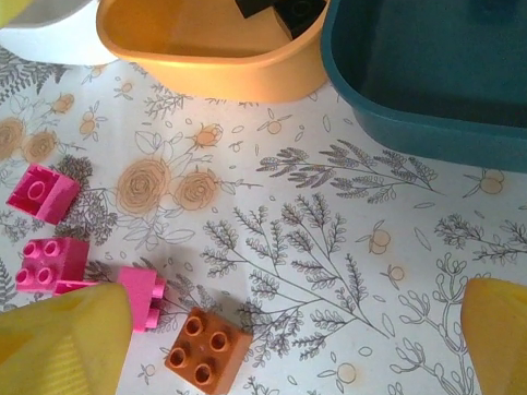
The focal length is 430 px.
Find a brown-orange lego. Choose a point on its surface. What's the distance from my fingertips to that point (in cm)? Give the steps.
Where the fingertips would meet: at (296, 302), depth ≈ 9.3 cm
Brown-orange lego: at (206, 351), depth ≈ 21.1 cm
Ahead = object depth - fingertip depth = 21.1 - 9.3 = 11.8 cm
Right of the fingertips ≈ -4.3 cm
Down from the fingertips ≈ 7.0 cm
Straight-line distance = √(ahead² + right² + down²) = √(11.8² + (-4.3)² + 7.0²) = 14.4 cm
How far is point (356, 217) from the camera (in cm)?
24.2
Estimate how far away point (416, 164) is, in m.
0.248
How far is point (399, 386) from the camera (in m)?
0.200
